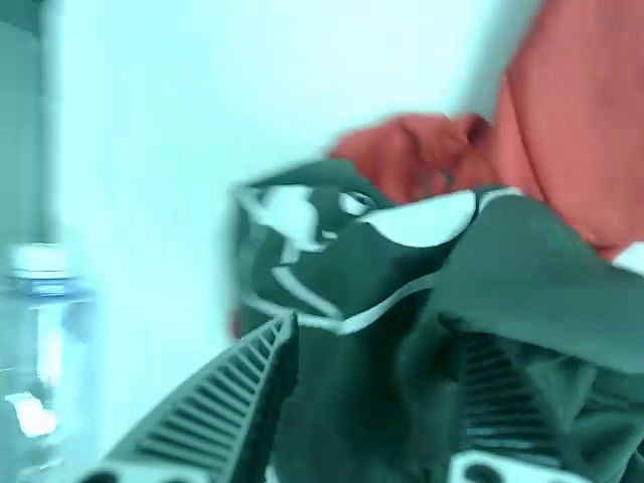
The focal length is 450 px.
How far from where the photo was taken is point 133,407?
30.9 centimetres

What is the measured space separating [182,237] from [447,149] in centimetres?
16.9

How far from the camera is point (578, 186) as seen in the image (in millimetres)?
194

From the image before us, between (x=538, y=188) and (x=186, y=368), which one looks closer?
(x=538, y=188)

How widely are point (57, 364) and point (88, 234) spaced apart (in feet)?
0.288

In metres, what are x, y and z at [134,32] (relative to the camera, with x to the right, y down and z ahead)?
(-0.120, -0.134, 0.291)

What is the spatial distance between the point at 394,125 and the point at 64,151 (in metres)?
0.236

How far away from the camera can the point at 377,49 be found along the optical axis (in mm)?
236

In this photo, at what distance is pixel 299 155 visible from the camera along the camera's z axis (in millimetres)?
256

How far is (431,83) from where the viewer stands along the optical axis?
226 mm

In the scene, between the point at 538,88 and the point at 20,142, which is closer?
the point at 538,88

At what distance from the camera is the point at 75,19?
0.309 metres

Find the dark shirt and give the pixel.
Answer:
(522, 272)

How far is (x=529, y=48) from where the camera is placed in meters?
0.199

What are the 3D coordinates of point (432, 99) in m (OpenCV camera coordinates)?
(0.054, -0.071, 0.226)

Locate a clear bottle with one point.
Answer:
(39, 343)

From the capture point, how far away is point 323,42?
24.6 centimetres

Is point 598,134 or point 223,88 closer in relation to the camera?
point 598,134
